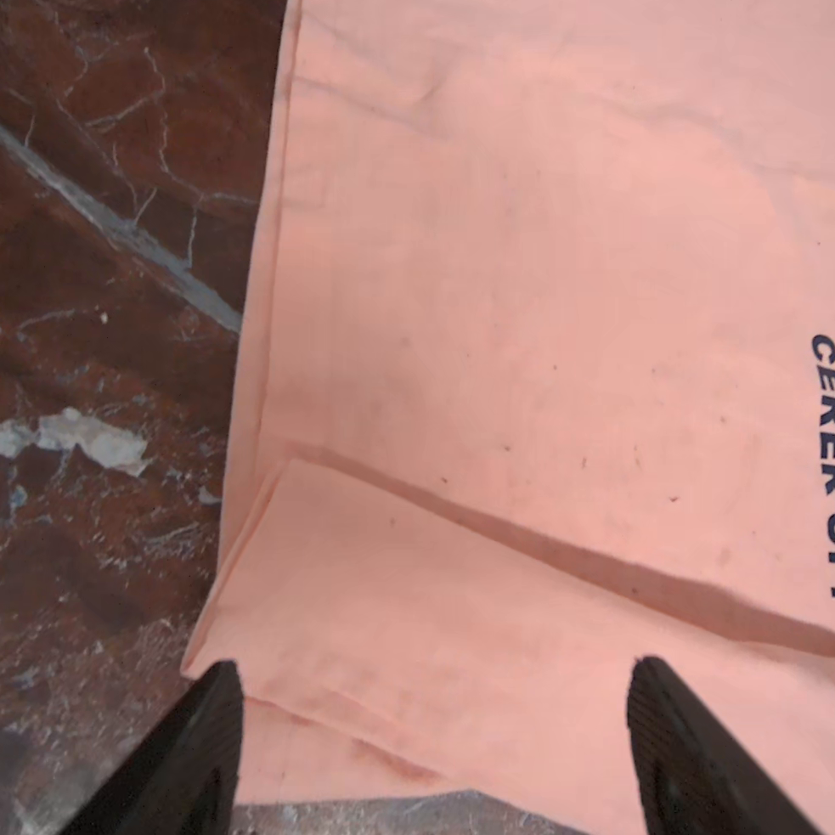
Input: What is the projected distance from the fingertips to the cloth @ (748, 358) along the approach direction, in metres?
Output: 0.155
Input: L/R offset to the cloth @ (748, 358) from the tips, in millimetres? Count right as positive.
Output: 135
